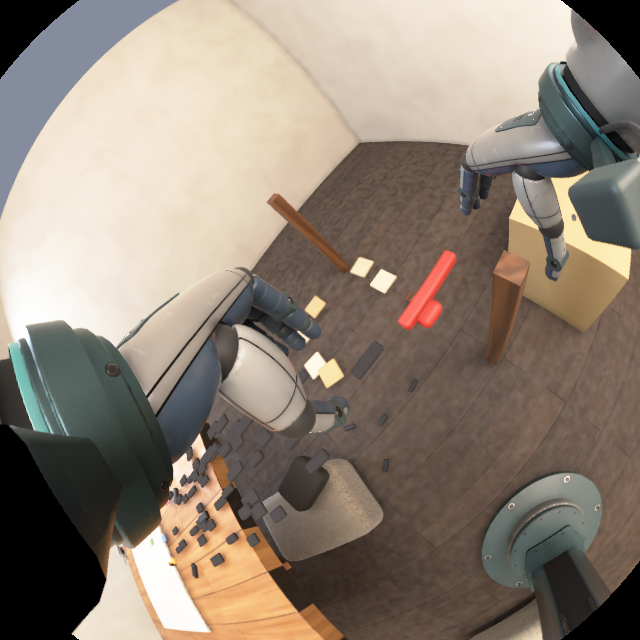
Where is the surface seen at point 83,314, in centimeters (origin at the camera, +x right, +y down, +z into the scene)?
(-205.5, -4.8, 137.9)

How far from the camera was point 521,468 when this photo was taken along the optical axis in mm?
573

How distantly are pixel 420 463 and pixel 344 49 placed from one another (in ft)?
8.738

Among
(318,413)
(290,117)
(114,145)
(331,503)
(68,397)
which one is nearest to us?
(68,397)

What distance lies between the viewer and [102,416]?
0.095ft

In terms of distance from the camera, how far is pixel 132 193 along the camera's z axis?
1.266m

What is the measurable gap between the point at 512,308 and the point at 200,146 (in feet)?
7.033

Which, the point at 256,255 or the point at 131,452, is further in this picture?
the point at 256,255

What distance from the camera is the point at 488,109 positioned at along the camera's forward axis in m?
0.850

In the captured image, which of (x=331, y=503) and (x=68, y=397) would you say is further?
(x=331, y=503)

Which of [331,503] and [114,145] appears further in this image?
[114,145]

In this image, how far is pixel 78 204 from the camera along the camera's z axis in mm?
1005

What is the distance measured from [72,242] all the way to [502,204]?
2.980 m

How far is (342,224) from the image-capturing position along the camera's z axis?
170.7 centimetres

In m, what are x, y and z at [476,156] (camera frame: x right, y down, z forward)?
(0.111, -0.115, 0.117)

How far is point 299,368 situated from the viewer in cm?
142.2

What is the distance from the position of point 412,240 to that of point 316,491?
1356 millimetres

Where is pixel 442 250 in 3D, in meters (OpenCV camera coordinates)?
(0.660, -0.374, 1.150)

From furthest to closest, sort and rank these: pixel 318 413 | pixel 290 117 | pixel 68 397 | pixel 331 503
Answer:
pixel 290 117 > pixel 331 503 > pixel 318 413 > pixel 68 397

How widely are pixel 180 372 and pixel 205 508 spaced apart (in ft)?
2.339

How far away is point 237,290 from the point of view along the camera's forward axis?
101 millimetres

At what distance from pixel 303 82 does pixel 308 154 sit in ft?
2.561

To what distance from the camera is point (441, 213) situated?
4.036ft
